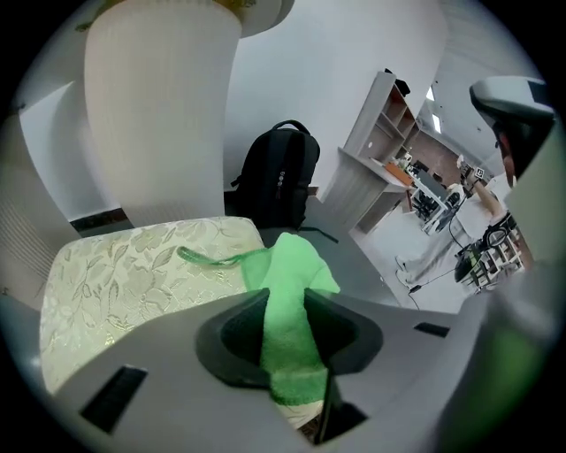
Q: camera to the cloth at (296, 261) distance pls
A: 4.8 in
Q: Depth check: is the spot at pixel (294, 105) in front of the spot at pixel (227, 230) from the camera's point of view? Yes or no?
A: no
Q: What's the length of the vector from the cloth at (296, 261) to the spot at pixel (343, 143)?
A: 38.9 in
Q: Distance of the spot at pixel (213, 142) from the lens?
A: 8.2 in
Q: Distance from the spot at pixel (312, 234) to the spot at pixel (294, 105)?
A: 27.0 in
Q: Give me the difference in range between the spot at pixel (312, 234) and the spot at pixel (276, 136), the first being farther.
A: 14.1 in
Q: the depth at the spot at pixel (243, 230)?
A: 6.3 in
Q: Camera-to-spot at pixel (343, 143) range?
A: 31.4 in
